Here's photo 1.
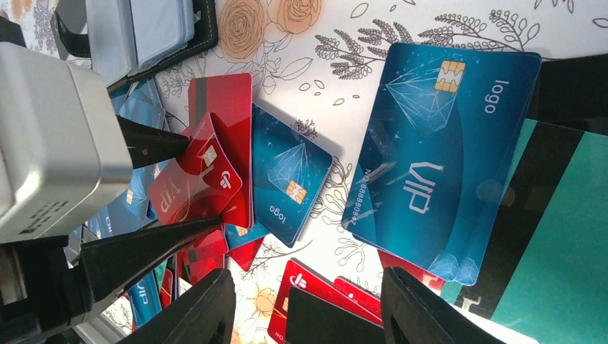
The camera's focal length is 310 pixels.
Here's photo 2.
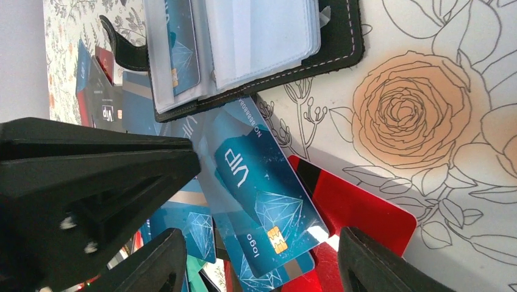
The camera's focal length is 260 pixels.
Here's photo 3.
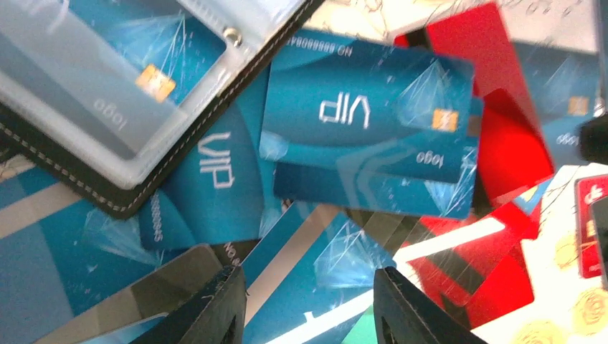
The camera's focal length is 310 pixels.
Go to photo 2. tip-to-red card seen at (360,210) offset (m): right 0.03, up 0.01, forward 0.00
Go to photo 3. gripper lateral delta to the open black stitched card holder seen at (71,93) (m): left 0.08
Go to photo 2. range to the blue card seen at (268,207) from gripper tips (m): 0.03
